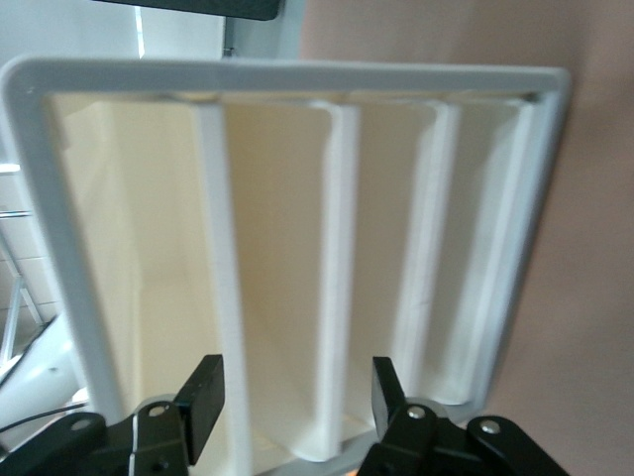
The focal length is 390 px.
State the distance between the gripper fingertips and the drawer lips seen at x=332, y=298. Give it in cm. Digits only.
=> 7.6
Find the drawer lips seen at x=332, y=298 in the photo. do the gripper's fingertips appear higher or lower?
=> lower
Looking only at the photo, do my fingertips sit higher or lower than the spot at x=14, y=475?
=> higher
